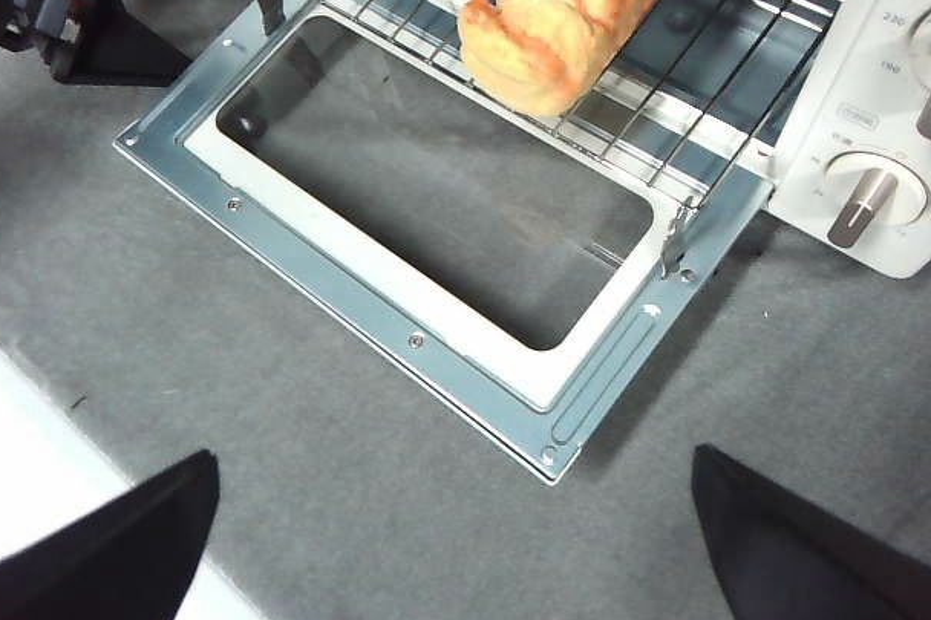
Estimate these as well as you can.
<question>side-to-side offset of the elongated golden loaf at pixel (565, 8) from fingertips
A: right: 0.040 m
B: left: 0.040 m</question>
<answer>A</answer>
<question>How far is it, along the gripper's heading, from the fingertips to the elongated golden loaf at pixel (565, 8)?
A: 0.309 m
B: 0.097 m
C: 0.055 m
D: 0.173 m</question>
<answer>D</answer>
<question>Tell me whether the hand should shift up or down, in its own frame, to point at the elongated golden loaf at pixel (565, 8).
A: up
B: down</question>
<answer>A</answer>
